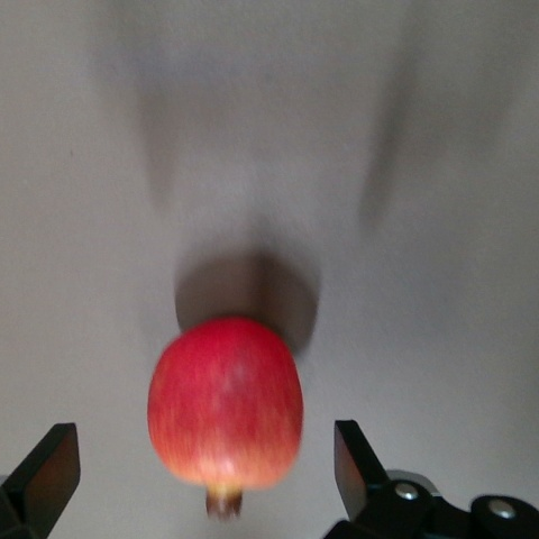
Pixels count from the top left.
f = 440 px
Prompt: Would the pomegranate near (225, 392) make it through a 3.4 cm-wide passage?
A) Yes
B) No
Response: B) No

Prompt: please estimate depth for the pomegranate near (225, 392)
A) 17.2 cm
B) 116.2 cm
C) 61.5 cm
D) 32.6 cm
Response: A) 17.2 cm

